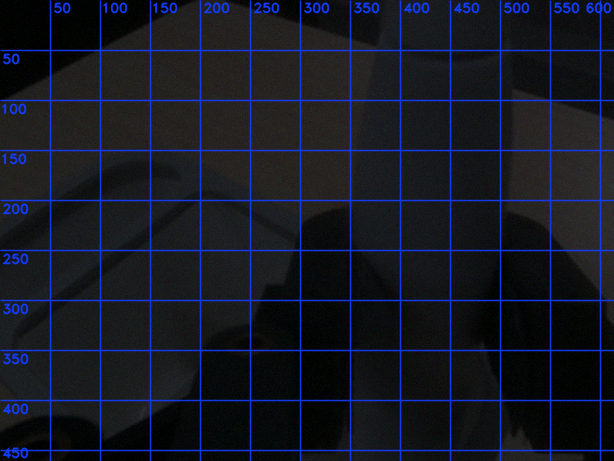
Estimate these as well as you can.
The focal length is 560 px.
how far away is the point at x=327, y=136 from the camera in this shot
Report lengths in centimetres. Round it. 36 cm
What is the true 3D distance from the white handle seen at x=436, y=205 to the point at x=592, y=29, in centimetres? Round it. 176 cm
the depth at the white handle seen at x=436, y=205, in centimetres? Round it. 8 cm
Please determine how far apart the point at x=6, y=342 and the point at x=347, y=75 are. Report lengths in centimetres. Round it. 31 cm
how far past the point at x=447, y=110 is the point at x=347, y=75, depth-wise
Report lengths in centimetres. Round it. 33 cm
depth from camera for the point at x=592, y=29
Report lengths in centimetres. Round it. 152 cm
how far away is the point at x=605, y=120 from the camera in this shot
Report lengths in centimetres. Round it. 33 cm
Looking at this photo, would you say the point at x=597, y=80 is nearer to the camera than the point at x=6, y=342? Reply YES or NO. NO
